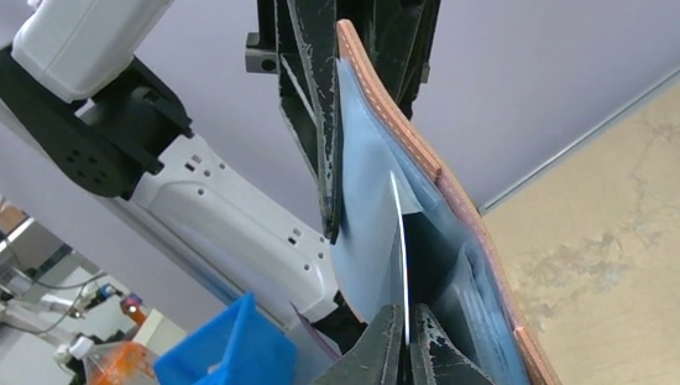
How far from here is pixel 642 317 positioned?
0.418m

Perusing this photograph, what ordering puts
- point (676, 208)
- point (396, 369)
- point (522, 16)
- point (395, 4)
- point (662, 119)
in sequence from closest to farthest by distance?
point (396, 369), point (395, 4), point (676, 208), point (662, 119), point (522, 16)

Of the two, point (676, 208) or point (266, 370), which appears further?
point (266, 370)

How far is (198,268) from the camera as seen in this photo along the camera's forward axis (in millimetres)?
812

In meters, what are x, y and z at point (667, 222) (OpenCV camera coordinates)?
(0.311, 0.027, 0.472)

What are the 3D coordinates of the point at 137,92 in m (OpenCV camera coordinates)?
(-0.159, -0.079, 0.460)

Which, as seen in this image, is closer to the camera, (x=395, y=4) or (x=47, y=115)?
(x=395, y=4)

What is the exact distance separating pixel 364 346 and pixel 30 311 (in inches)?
52.06

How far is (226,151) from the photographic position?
2.522 ft

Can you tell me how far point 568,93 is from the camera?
72.2 centimetres

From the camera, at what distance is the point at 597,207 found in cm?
55.9

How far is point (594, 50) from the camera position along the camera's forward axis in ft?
2.281

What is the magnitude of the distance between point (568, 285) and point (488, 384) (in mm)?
477

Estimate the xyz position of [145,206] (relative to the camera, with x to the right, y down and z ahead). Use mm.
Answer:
(-160, 12, 472)

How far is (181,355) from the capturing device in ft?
2.658

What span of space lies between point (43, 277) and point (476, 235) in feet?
4.165

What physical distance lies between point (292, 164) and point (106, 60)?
1.293 ft

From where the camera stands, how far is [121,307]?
1531mm

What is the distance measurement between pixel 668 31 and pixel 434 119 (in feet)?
1.104

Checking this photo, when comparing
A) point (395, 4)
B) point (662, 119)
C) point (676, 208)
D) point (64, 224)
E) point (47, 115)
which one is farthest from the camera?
point (64, 224)

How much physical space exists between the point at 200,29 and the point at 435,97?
0.309 meters

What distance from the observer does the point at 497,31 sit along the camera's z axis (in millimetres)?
692

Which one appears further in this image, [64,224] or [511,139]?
[64,224]
